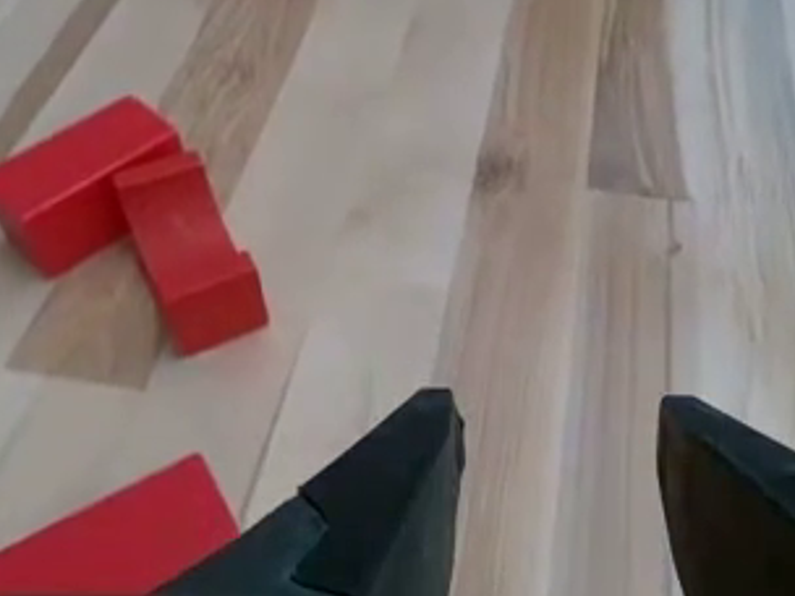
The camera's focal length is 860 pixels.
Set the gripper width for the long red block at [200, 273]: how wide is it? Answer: ~28mm
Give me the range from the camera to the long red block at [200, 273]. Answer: ~264mm
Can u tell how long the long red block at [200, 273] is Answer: ~66mm
